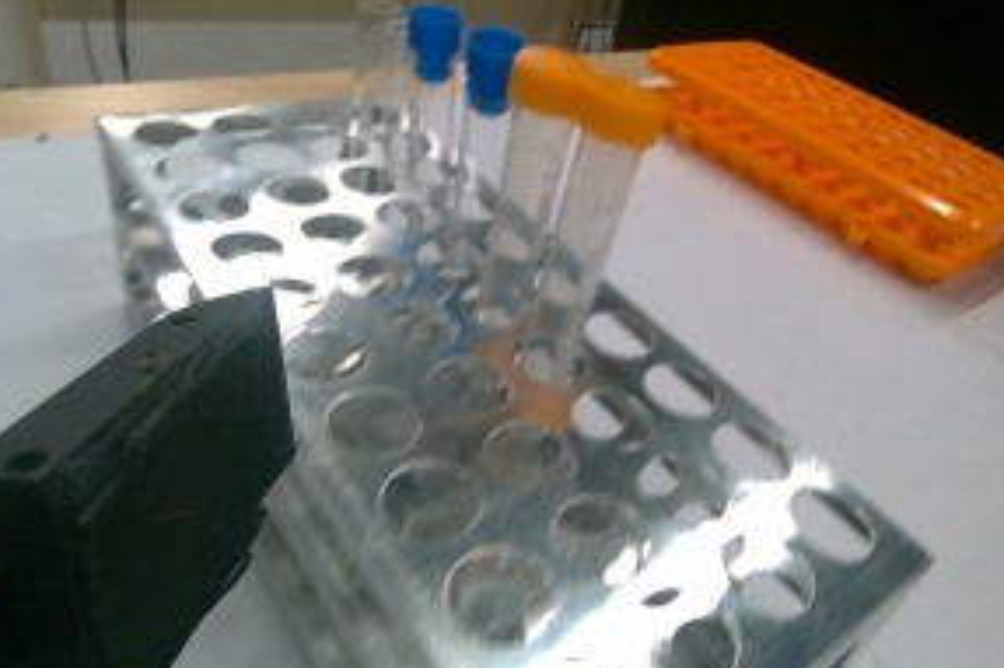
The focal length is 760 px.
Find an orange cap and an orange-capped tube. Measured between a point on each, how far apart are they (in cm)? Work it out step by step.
Orange cap: at (547, 82), depth: about 18.6 cm
Orange-capped tube: at (624, 113), depth: about 18.2 cm
Difference across the image: about 2.1 cm
Depth difference = 18.6 - 18.2 = 0.4 cm
Total distance = sqrt(difference across the image^2 + depth difference^2) = sqrt(2.1^2 + 0.4^2) = 2.1 cm
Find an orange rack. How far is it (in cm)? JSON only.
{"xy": [928, 204], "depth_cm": 39.6}
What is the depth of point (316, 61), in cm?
164.7
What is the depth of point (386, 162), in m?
0.250
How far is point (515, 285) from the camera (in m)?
0.208
